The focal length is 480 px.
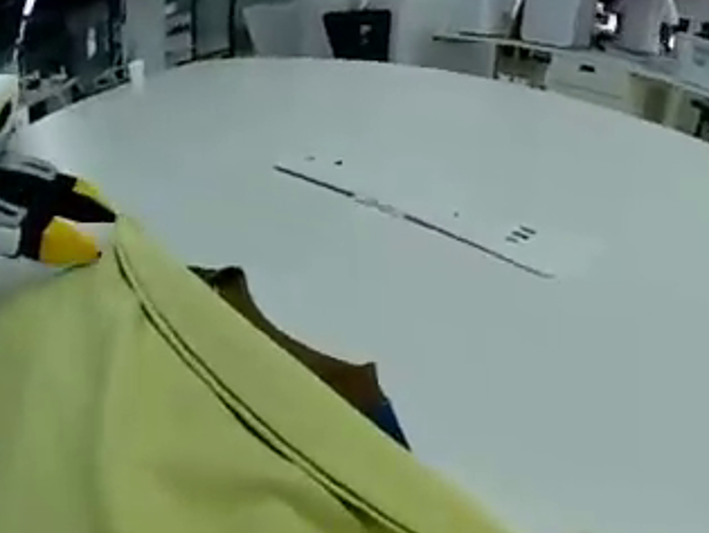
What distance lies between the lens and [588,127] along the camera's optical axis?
1.966ft

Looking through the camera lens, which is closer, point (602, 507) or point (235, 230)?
point (602, 507)

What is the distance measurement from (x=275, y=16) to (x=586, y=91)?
1.412m

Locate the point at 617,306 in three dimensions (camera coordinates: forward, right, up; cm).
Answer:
(23.5, 14.5, -1.9)

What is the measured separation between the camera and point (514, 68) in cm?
319.3

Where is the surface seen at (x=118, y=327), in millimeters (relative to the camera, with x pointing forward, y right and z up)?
(238, -132, -25)

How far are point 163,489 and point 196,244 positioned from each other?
205 mm

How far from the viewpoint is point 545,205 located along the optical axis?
1.156ft

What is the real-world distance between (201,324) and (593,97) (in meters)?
2.187

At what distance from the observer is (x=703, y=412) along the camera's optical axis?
0.162 metres

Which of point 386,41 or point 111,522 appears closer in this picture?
point 111,522

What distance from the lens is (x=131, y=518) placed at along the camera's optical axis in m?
0.143

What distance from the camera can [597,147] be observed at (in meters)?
0.510

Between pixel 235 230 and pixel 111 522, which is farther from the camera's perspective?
pixel 235 230

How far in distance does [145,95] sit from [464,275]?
1.163 metres

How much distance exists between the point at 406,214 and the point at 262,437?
0.692 ft

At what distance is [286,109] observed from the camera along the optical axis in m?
0.695

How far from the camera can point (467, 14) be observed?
90.16 inches

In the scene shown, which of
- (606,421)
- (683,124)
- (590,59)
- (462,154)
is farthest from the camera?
(683,124)

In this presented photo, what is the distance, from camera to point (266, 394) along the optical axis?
7.17 inches

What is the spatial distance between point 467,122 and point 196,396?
500mm

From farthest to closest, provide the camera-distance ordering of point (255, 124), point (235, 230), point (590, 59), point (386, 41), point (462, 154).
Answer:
1. point (386, 41)
2. point (590, 59)
3. point (255, 124)
4. point (462, 154)
5. point (235, 230)

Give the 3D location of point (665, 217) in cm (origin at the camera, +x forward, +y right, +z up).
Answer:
(34.3, 25.8, 5.4)
